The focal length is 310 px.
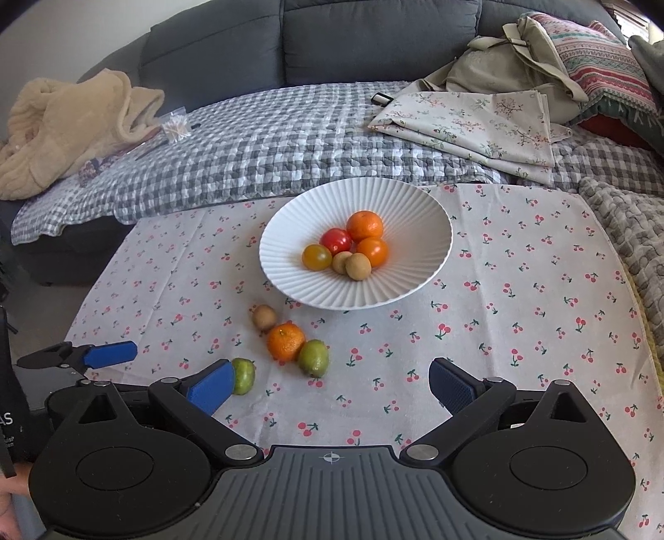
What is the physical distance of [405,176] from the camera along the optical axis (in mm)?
422

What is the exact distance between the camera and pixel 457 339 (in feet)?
0.908

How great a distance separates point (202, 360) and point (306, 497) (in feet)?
0.994

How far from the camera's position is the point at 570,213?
1.072 feet

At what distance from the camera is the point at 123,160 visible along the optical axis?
2.346 ft

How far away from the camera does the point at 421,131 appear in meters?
0.425

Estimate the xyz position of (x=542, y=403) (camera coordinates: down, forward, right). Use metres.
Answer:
(0.032, 0.067, 0.058)

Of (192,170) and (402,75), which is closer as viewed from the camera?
(192,170)

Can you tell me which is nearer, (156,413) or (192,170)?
(156,413)

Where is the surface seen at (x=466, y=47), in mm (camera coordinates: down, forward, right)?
(-643, 584, 358)

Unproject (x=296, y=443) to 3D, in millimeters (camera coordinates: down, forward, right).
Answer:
(132, 240, -31)

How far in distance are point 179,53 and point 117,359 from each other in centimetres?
111.7

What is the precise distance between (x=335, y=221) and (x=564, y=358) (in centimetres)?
31.3

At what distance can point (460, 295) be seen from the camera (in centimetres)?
30.7

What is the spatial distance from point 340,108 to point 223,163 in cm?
27.9

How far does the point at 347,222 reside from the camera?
1.179ft

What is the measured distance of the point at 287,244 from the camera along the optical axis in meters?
0.363

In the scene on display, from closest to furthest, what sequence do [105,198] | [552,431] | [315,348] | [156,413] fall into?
[552,431], [156,413], [315,348], [105,198]

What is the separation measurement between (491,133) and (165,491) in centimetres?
57.9

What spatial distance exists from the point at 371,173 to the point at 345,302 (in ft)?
0.787

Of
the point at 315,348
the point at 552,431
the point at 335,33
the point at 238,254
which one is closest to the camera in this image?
the point at 552,431

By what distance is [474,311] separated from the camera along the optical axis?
0.957 ft

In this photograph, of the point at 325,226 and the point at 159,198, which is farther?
the point at 159,198
